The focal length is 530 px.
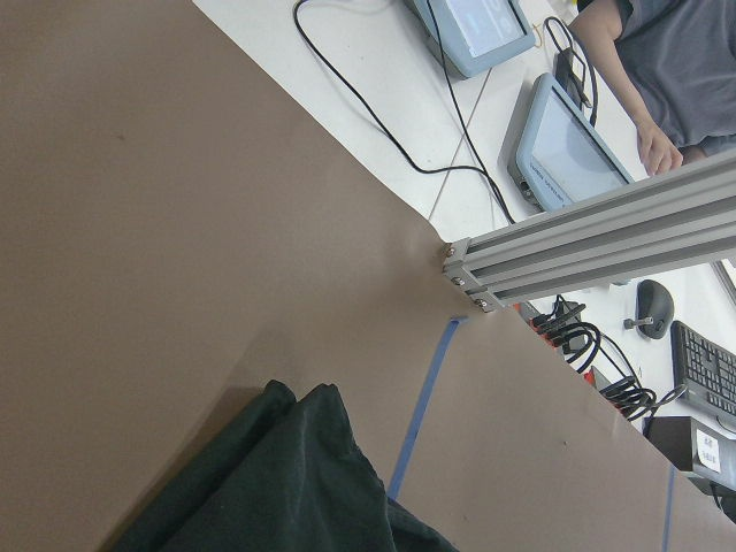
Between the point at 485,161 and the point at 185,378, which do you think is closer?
the point at 185,378

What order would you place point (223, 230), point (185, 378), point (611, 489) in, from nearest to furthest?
1. point (185, 378)
2. point (223, 230)
3. point (611, 489)

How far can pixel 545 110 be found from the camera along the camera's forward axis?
0.797 metres

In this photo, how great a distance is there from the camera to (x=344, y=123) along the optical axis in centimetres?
57.3

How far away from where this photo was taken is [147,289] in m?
0.303

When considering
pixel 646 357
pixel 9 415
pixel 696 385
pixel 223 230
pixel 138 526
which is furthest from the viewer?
pixel 696 385

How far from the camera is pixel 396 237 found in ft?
1.417

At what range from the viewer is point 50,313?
10.62 inches

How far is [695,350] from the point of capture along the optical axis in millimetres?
989

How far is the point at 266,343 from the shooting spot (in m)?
0.343

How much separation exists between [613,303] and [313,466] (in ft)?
2.202

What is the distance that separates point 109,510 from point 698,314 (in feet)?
3.774

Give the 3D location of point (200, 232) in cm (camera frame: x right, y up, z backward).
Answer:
(-10.3, 2.9, -33.0)

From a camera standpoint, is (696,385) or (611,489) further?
(696,385)

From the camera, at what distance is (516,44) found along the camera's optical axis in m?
0.773

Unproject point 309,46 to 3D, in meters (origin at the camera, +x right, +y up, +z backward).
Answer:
(-0.062, 0.246, -0.565)

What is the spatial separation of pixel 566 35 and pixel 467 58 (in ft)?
1.258

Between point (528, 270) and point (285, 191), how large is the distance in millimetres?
193

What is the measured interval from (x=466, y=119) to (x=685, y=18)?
0.768 metres

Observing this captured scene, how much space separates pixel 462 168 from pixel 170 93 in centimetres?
42.6

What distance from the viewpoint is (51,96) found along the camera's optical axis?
29.1cm

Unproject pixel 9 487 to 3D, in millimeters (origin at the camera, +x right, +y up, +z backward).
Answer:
(-165, -96, -244)

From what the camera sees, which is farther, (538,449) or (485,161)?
(485,161)
